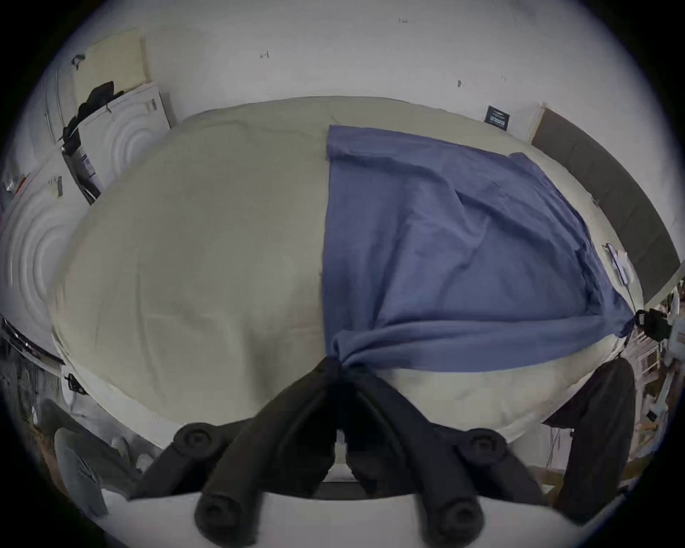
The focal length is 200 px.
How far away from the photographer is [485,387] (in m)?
0.117

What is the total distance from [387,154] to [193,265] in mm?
289

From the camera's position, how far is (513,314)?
0.478 ft

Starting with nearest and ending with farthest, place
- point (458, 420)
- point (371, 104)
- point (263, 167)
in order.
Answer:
point (458, 420), point (263, 167), point (371, 104)

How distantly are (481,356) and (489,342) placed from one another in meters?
0.014

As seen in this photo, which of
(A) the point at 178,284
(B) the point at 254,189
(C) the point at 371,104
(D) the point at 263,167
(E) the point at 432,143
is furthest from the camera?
(C) the point at 371,104

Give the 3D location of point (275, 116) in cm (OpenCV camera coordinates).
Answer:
(-18.8, -44.1, 43.1)

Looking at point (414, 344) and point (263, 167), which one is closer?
point (414, 344)

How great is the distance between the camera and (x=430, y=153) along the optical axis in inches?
11.34

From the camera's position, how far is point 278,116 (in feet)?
1.419

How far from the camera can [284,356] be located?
12.7 cm

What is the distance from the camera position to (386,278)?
0.523ft

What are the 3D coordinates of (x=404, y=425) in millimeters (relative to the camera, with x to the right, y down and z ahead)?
(21, 50, 53)

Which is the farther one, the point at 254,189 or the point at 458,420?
the point at 254,189

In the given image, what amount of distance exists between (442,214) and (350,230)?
104 mm

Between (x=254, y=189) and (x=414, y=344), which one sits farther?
(x=254, y=189)

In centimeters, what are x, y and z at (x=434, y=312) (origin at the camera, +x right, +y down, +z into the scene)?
(7.1, 2.9, 14.5)

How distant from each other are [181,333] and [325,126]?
446mm

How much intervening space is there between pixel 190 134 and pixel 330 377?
0.797 m

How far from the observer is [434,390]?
118 mm

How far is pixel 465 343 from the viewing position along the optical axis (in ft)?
0.427

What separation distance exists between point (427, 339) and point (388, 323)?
3.1 cm

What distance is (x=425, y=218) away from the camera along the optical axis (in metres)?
0.192
